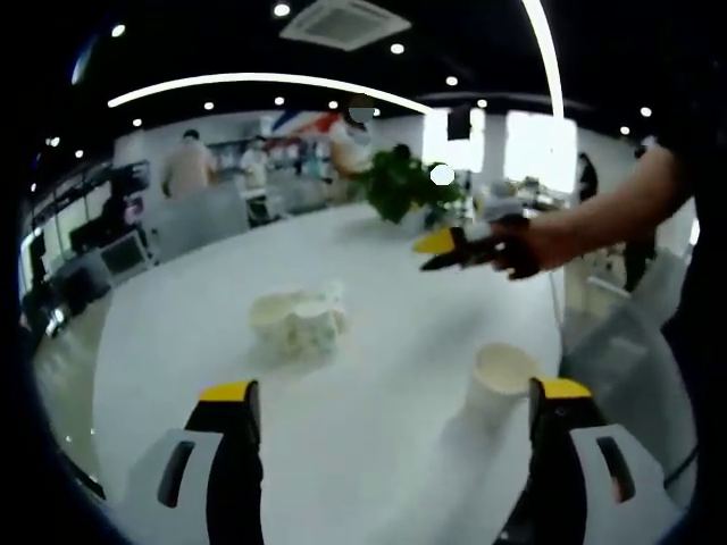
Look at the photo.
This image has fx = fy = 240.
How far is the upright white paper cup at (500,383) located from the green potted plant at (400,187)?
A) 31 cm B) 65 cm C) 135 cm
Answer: B
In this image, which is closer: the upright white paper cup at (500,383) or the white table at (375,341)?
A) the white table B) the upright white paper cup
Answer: B
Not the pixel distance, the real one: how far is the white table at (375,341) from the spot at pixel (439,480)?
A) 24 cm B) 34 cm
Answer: A
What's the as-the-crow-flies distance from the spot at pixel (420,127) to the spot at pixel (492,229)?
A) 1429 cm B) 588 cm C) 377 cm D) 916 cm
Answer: B
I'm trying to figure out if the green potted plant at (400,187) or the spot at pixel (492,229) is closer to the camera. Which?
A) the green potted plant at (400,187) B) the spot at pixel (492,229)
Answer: B
